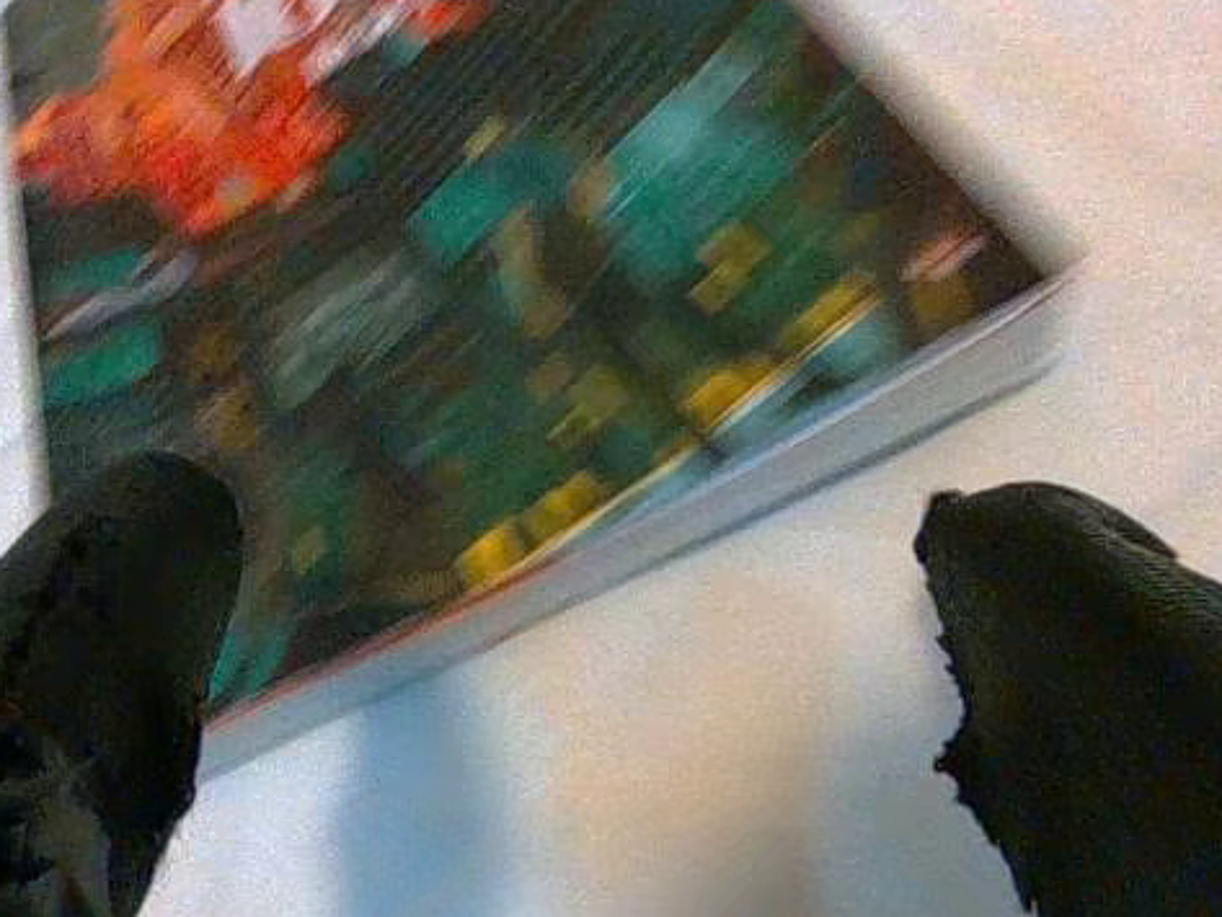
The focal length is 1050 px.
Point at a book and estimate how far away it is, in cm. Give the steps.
Position in the image: (450, 246)
Edge pixels: (36, 387), (814, 14)
Apparent span = √((814 - 36)² + (387 - 14)²) = 863 px
True span ≈ 14.4 cm
Depth = focal length · true span / apparent span = 1050 · 14.4 / 863 = 17.5 cm
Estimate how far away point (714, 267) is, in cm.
14.1
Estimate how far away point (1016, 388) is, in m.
0.13
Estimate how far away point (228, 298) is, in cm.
17.7
